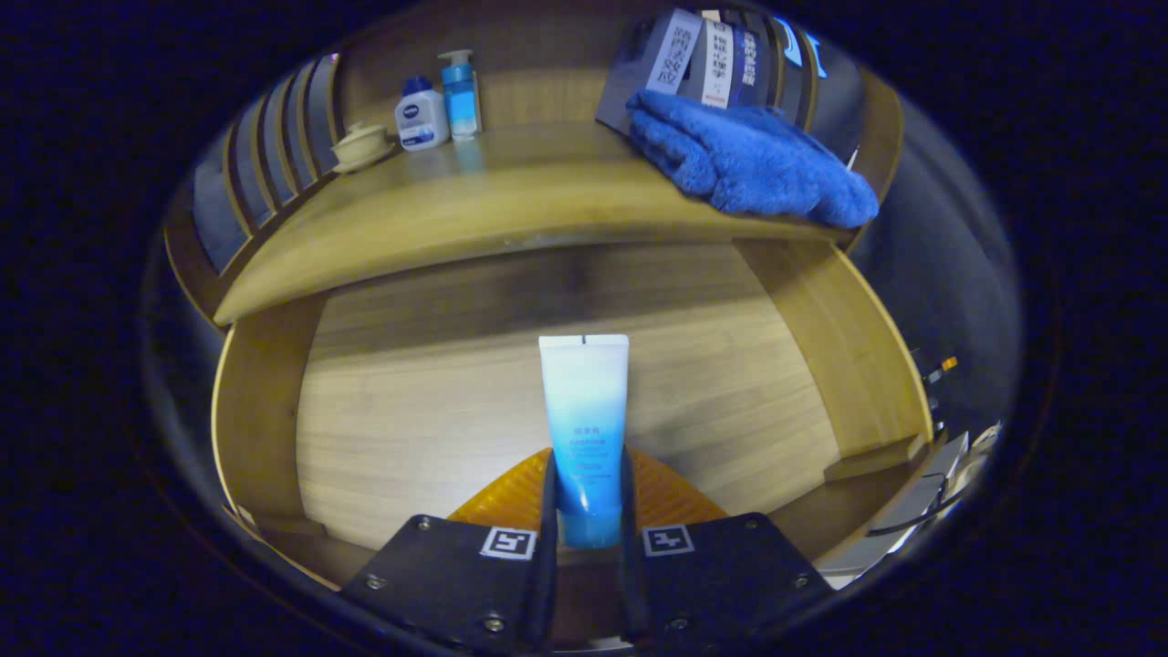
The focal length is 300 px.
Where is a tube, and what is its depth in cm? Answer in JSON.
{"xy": [584, 429], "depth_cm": 11.9}
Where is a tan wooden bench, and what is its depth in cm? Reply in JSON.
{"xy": [437, 218], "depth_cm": 13.4}
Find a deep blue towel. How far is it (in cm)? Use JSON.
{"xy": [748, 160], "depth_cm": 11.2}
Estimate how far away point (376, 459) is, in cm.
17.4
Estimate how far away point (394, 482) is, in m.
0.17
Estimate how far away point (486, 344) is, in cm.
23.8
